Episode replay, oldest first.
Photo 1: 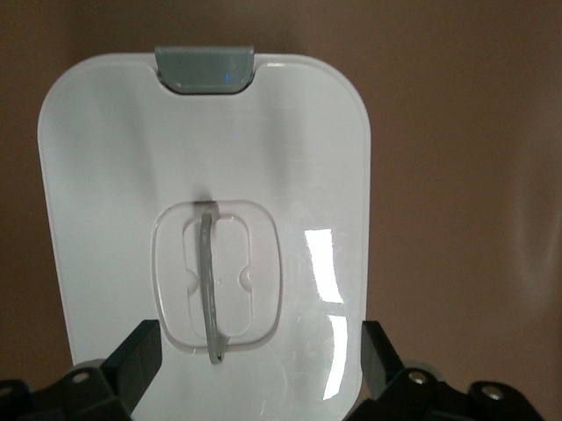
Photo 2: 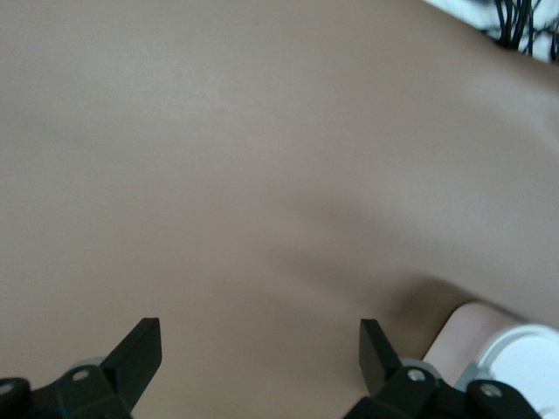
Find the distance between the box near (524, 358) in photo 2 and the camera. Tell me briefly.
Estimated at 45.0 centimeters.

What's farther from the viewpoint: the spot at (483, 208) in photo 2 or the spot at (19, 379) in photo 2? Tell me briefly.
Farther: the spot at (483, 208) in photo 2

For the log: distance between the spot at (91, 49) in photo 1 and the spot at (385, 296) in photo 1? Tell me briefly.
approx 41.9 centimeters

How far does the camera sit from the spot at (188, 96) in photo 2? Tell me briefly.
Depth: 51.5 centimeters.

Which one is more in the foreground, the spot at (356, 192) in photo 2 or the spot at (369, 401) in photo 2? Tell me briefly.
Should be the spot at (369, 401) in photo 2.

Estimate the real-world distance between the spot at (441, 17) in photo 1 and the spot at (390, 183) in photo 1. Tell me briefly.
Close to 18.4 centimeters.

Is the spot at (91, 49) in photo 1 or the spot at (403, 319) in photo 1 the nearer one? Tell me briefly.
The spot at (91, 49) in photo 1, it seems.

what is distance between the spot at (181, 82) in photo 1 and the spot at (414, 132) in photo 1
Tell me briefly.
The distance is about 26.3 centimeters.

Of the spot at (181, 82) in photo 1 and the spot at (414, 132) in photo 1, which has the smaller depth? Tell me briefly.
The spot at (181, 82) in photo 1 is the nearer one.

